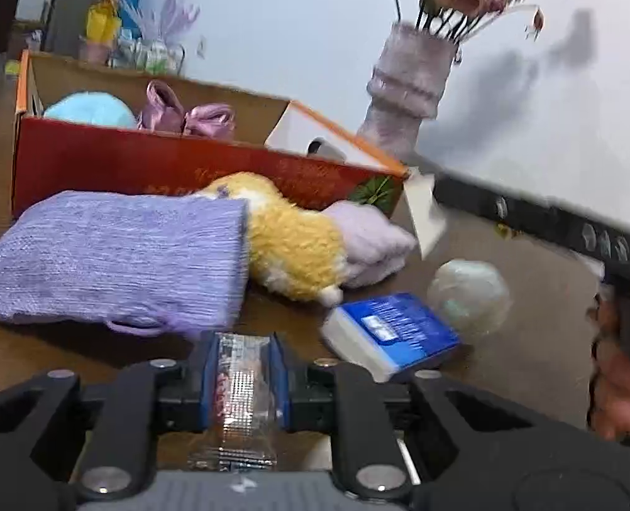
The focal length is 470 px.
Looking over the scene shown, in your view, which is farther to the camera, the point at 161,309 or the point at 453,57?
the point at 453,57

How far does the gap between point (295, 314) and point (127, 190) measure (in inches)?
5.09

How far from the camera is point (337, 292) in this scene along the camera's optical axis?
270 mm

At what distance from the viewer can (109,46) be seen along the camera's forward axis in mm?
2132

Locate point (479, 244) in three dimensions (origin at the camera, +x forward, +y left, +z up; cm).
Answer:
(55.5, -20.3, 1.1)

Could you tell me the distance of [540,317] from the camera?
1.400 feet

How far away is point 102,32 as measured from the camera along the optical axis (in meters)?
2.18

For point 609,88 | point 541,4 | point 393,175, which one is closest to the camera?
point 393,175

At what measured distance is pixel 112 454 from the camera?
0.208 feet

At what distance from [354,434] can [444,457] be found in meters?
0.02

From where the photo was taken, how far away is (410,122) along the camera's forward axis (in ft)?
2.52

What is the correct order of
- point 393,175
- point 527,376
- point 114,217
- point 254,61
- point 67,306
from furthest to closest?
point 254,61, point 393,175, point 527,376, point 114,217, point 67,306

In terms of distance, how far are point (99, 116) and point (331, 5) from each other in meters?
1.06

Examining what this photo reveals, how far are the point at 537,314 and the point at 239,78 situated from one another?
4.726 feet

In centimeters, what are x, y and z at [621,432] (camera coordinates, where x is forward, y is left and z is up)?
(19.1, -16.0, -9.1)

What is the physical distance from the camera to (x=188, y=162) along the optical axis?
0.29 metres

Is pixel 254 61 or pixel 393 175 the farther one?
pixel 254 61

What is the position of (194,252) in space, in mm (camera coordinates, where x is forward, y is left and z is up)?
(192, 50, 1)

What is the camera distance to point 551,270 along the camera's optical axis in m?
0.59

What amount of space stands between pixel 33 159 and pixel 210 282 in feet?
0.47

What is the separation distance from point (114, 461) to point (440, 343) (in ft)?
0.75

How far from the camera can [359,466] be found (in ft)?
0.22

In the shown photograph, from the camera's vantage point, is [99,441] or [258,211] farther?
[258,211]
